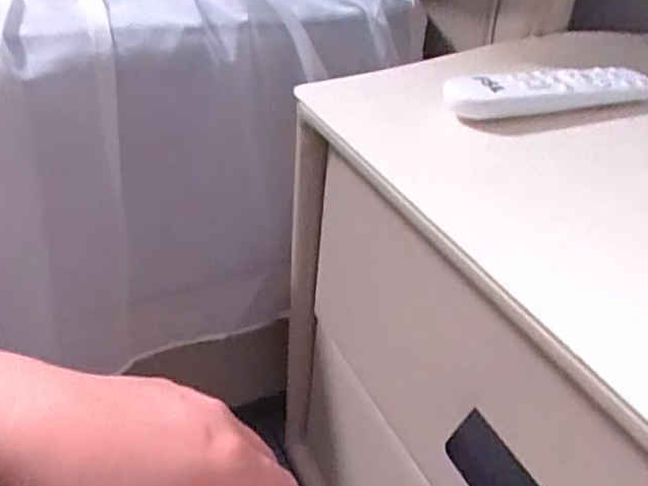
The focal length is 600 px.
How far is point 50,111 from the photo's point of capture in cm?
38.6

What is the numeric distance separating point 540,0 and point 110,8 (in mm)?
305

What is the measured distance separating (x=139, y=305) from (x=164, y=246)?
2.41 inches

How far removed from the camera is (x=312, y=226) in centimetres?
42.3

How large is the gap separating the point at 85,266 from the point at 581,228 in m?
0.37

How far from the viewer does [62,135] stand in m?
0.40

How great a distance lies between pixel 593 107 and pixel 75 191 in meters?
0.35

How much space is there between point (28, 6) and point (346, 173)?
0.26 m

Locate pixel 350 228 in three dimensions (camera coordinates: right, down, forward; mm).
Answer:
(18, -10, 414)

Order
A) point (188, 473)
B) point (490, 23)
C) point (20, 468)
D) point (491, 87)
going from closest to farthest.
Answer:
point (20, 468)
point (188, 473)
point (491, 87)
point (490, 23)

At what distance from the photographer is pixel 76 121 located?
38.9 centimetres

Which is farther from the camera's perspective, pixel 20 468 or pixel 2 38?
pixel 2 38

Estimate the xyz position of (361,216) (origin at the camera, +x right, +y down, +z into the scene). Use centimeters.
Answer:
(2.5, -1.8, 40.5)

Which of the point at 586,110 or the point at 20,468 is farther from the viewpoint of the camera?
the point at 586,110

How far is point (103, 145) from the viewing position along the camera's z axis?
0.40 m

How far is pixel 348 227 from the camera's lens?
16.29 inches

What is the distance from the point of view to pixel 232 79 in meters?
0.42

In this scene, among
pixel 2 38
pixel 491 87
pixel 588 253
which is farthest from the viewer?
pixel 588 253

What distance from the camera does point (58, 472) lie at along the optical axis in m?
0.22

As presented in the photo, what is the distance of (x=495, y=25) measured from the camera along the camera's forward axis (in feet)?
1.52

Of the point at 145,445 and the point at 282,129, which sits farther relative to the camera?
the point at 282,129

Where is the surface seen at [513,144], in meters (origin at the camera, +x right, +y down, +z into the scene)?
(0.111, -0.058, 0.352)

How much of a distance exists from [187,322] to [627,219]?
348 mm
